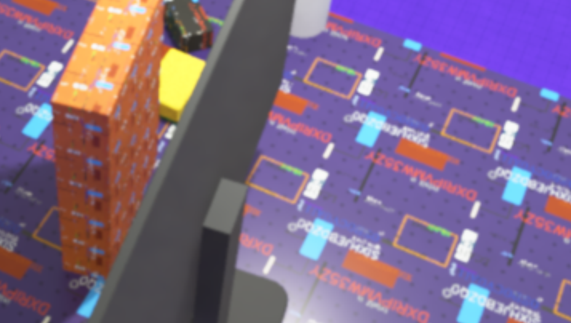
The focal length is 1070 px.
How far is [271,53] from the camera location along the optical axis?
3.524ft

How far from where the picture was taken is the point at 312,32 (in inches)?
58.06

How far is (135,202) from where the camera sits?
1235 mm

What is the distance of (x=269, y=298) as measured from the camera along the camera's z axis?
1.210 metres

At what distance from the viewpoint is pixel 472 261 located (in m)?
1.286

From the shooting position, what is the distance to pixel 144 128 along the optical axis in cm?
117.9

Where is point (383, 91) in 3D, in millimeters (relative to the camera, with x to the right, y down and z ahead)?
(128, -92, 1433)

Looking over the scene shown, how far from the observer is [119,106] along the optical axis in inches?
39.69

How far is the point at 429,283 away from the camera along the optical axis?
1.260 metres

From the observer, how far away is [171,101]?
1336 millimetres

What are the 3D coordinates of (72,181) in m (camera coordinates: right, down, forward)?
(-0.215, 0.021, 1.068)
